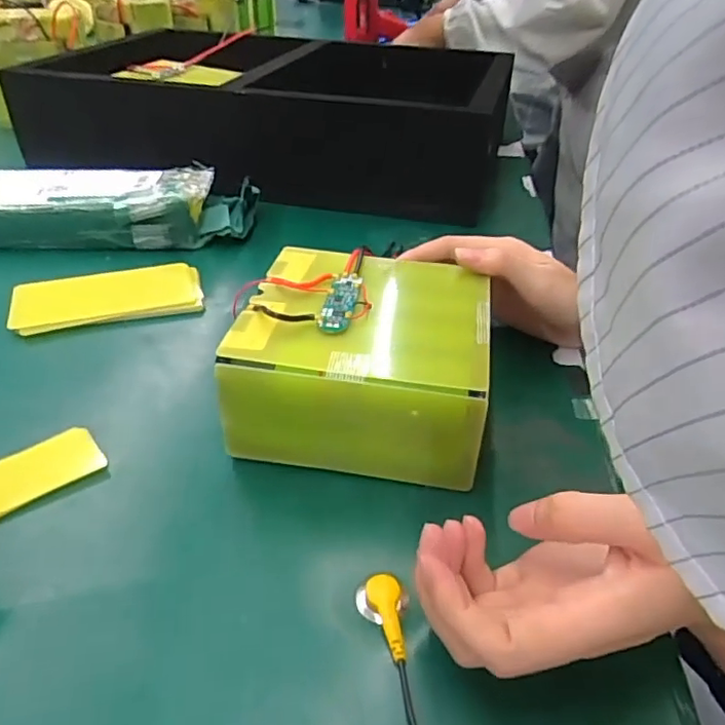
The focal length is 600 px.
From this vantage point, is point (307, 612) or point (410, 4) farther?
point (410, 4)

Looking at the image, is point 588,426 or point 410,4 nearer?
point 588,426

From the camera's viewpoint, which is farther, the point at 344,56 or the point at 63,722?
the point at 344,56

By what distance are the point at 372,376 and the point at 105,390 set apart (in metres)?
0.209

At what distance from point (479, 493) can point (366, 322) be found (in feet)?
0.376

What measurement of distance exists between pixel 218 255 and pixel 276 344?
0.289m

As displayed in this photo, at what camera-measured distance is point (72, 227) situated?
0.560m

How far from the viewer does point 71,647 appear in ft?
0.844

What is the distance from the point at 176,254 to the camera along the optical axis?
1.831ft

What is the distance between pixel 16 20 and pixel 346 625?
35.75 inches

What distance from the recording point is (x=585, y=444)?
36.8cm

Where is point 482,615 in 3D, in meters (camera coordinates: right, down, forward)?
(0.044, 0.094, 0.221)

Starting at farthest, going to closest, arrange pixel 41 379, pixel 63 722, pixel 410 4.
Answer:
pixel 410 4 → pixel 41 379 → pixel 63 722

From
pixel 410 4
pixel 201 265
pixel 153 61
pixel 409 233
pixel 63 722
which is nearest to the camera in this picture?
pixel 63 722

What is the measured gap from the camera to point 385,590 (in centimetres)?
27.4

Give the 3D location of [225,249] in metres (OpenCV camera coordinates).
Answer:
(-0.134, -0.111, 0.585)

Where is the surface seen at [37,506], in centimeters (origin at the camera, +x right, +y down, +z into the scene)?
(-17.4, 7.7, 32.0)

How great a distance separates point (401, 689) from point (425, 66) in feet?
2.650

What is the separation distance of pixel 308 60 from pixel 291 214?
0.267 m

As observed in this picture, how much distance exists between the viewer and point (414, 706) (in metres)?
0.243

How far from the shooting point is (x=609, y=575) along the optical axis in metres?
0.228

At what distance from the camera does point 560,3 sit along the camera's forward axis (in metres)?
0.783

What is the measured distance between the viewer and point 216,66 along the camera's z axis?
0.844 meters
